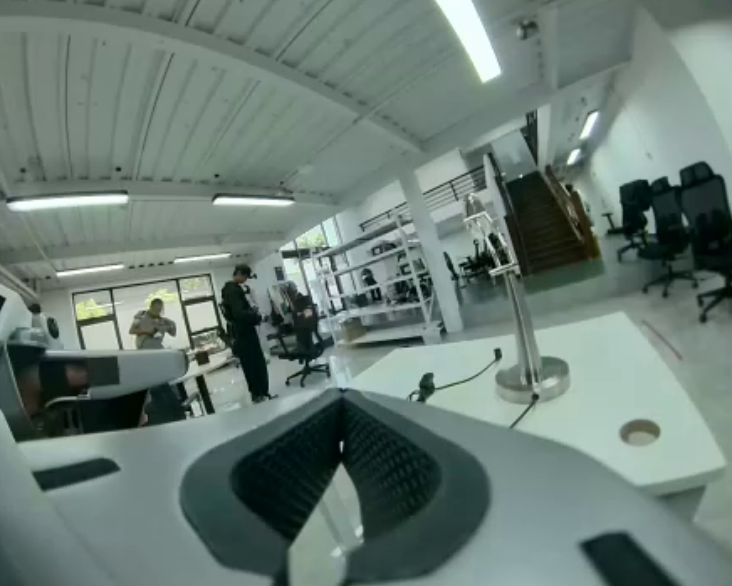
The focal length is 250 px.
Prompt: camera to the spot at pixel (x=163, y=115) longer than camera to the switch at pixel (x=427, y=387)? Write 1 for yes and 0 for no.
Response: 1

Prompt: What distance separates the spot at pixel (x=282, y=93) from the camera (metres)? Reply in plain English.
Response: Roughly 1.74 m from the viewpoint.

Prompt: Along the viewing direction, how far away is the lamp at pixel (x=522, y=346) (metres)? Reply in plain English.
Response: Its depth is about 0.45 m.

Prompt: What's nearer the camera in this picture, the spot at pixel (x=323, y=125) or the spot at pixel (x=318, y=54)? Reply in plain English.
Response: The spot at pixel (x=318, y=54) sits closer.

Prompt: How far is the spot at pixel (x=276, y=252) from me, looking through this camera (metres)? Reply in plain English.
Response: Its depth is about 5.14 m.

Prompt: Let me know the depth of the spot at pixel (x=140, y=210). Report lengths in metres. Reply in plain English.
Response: 2.56 m, roughly.

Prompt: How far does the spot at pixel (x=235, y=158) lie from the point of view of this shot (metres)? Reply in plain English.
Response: Its depth is about 2.42 m.

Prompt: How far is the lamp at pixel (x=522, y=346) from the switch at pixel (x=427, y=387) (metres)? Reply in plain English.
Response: Somewhere around 0.22 m.

